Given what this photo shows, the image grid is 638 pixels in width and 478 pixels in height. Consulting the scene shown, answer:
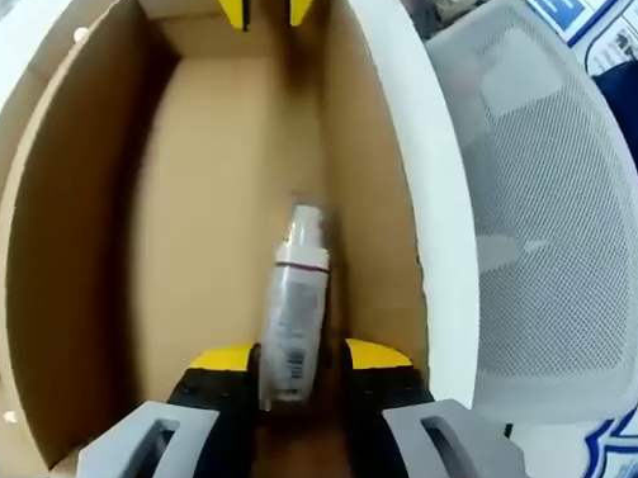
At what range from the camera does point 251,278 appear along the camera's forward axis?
14.9 centimetres

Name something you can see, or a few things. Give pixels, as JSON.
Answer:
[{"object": "open cardboard shoe box", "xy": [65, 214]}, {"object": "small clear bottle", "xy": [294, 303]}, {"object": "white mesh chair", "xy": [546, 214]}]

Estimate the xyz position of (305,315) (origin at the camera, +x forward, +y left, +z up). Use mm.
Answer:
(120, 6, -35)

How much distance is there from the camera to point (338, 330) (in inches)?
5.88

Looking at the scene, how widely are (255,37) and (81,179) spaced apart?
0.168 meters

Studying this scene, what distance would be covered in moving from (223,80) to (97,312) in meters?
0.189

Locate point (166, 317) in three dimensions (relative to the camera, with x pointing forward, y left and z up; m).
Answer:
(0.132, 0.087, -0.047)

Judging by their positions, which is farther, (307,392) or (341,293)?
(341,293)

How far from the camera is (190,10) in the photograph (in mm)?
126

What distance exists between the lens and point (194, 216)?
5.88 inches

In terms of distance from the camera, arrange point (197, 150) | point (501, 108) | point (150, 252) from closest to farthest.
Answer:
point (150, 252) → point (197, 150) → point (501, 108)

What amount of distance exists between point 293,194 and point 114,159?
0.124m

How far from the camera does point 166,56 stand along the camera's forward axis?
0.162m

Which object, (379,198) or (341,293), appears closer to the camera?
(379,198)

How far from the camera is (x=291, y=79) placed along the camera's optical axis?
0.618 feet

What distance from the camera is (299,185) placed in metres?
0.168

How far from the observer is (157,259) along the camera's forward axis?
13.8 centimetres

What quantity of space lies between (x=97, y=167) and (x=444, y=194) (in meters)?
0.249
